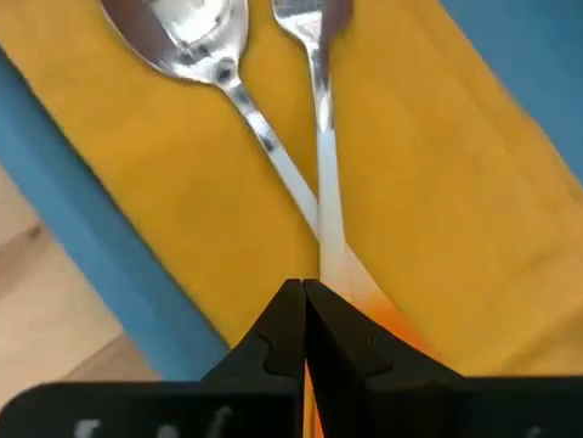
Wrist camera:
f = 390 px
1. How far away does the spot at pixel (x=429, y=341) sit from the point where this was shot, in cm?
It's roughly 14.0 centimeters from the lens.
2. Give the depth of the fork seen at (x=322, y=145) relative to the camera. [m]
0.133 meters or so.
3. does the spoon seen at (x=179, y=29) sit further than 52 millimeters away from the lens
Yes.
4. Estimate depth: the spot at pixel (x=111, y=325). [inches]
Maybe 5.6 inches.
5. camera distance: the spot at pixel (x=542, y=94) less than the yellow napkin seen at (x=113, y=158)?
No.
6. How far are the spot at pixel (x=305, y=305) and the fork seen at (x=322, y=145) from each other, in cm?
Best guess: 6.3 centimeters.
